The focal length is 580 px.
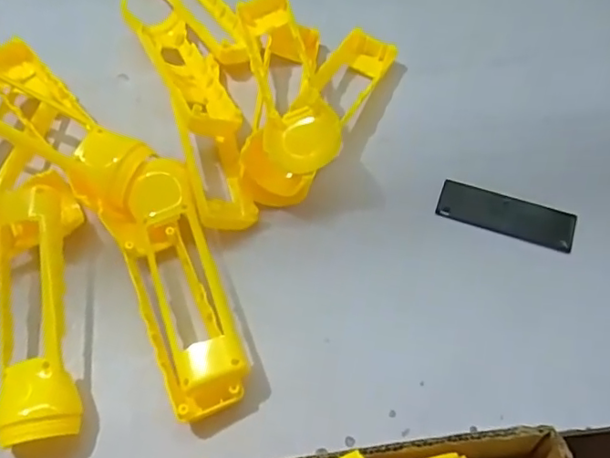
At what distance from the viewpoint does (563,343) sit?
1.199ft

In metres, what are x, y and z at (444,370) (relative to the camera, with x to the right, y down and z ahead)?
(0.087, 0.088, 0.363)

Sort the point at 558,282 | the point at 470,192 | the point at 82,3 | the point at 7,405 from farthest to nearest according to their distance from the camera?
the point at 82,3 → the point at 470,192 → the point at 558,282 → the point at 7,405

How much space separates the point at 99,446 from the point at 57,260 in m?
0.120

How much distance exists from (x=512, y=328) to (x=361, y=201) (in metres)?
0.132

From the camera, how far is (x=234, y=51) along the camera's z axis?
1.529 ft

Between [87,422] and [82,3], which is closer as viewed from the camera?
[87,422]

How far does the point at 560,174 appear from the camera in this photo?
1.410ft

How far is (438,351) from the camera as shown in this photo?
36.8 cm

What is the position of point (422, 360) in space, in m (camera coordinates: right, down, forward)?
(0.074, 0.083, 0.366)

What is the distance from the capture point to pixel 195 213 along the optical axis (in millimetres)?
395

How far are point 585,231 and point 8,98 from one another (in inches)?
17.27

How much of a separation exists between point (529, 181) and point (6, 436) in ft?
1.247

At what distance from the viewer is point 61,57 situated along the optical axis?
0.599m

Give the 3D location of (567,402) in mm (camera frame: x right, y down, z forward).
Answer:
(157, 104, 350)

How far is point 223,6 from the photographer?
510mm

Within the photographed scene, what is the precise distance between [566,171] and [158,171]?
0.298 metres

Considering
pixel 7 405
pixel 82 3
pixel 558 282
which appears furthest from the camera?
pixel 82 3

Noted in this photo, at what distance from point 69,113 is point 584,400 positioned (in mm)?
413

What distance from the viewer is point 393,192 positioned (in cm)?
42.0

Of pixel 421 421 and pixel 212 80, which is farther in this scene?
pixel 212 80

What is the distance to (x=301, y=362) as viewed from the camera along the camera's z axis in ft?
1.217

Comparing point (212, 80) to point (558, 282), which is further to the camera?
point (212, 80)
